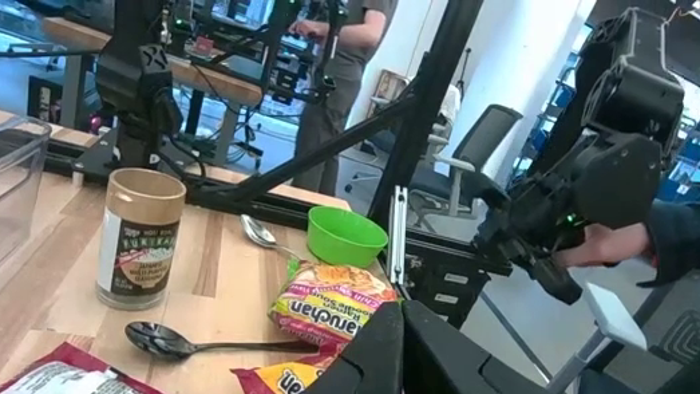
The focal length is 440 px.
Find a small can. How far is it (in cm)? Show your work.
Pixel: (126, 249)
Endpoints: (127, 308), (150, 171)
Apparent size = sqrt((150 - 127)^2 + (308 - 171)^2) = 139 px
True size: about 12.1 cm
Distance = focal length * true size / apparent size = 440 * 12.1 / 139 = 38.3 cm
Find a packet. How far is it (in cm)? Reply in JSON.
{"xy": [328, 302], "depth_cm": 42.2}
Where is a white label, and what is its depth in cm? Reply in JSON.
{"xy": [111, 225], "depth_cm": 34.6}
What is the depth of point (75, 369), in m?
0.266
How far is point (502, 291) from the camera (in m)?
3.153
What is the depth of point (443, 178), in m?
2.760
